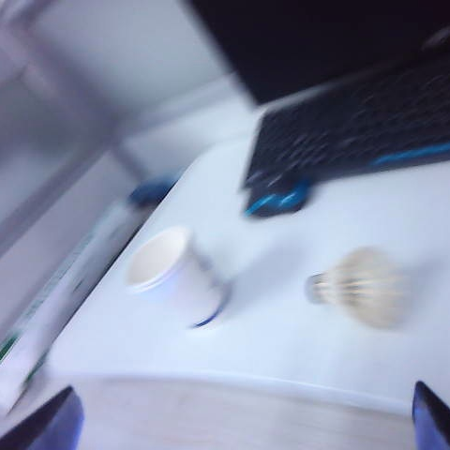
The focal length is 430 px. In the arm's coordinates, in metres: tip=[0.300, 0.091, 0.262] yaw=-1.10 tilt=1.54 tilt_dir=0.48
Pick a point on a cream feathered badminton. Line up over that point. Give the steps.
Cream feathered badminton: pixel (363, 286)
Going straight down, the gripper lands: below the image
Gap right in the image ≈ -0.012 m
Gap up in the image ≈ 0.209 m
Image right, in the arm's axes = (cos(yaw), sin(yaw)) = (cos(-1.10), sin(-1.10)) = (0.454, -0.891)
Image up, in the arm's axes = (-sin(yaw), cos(yaw)) = (0.891, 0.454)
Move = gap right · image right + gap up · image up = -0.012 · (0.454, -0.891) + 0.209 · (0.891, 0.454) = (0.181, 0.106) m
Target = tip + move = (0.300, 0.091) + (0.181, 0.106) = (0.481, 0.197) m
Distance to move = √(0.181² + 0.106²) = 0.210 m
Lined up to begin with (within 0.02 m)? 0.210 ≥ 0.02, so no
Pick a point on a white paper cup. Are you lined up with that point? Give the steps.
White paper cup: pixel (175, 277)
Going straight down, the gripper lands: below the image
Gap right in the image ≈ -0.162 m
Gap up in the image ≈ 0.231 m
Image right, in the arm's axes = (cos(yaw), sin(yaw)) = (cos(-1.10), sin(-1.10)) = (0.454, -0.891)
Image up, in the arm's axes = (-sin(yaw), cos(yaw)) = (0.891, 0.454)
Move = gap right · image right + gap up · image up = -0.162 · (0.454, -0.891) + 0.231 · (0.891, 0.454) = (0.132, 0.249) m
Target = tip + move = (0.300, 0.091) + (0.132, 0.249) = (0.432, 0.340) m
Distance to move = √(0.132² + 0.249²) = 0.282 m
Lined up (within 0.02 m)? 0.282 ≥ 0.02, so no
